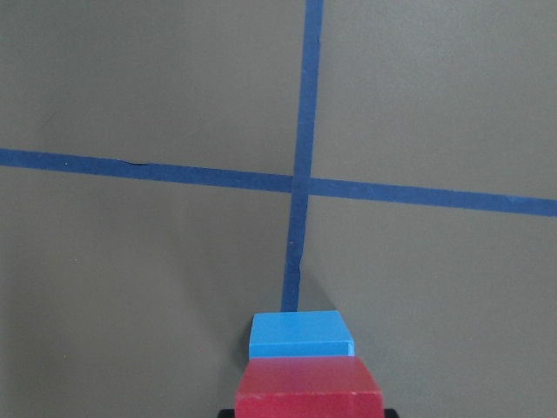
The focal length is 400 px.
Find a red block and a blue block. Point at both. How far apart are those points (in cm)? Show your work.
Red block: pixel (309, 387), depth ≈ 14.7 cm
Blue block: pixel (299, 336), depth ≈ 19.7 cm
Gap across the image ≈ 0.3 cm
Depth gap = 19.7 − 14.7 = 5.0 cm
Straight-line distance = √(gap across the image² + depth gap²) = √(0.3² + 5.0²) = 5.0 cm
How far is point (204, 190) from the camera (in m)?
0.24
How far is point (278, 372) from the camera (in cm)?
16.2
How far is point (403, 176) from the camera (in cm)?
23.6
